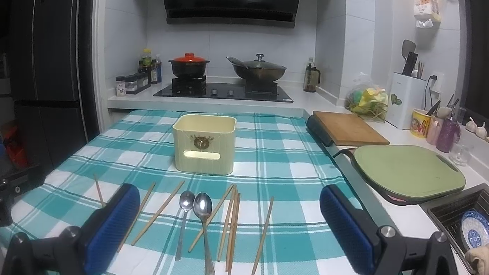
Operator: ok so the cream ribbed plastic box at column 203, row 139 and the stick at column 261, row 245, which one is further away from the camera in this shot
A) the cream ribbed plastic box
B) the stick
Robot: A
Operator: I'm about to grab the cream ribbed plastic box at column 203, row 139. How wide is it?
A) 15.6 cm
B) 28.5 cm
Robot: A
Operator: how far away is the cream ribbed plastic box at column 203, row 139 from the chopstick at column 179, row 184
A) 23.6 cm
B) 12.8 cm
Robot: B
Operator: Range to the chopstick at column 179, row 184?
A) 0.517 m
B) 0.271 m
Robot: A
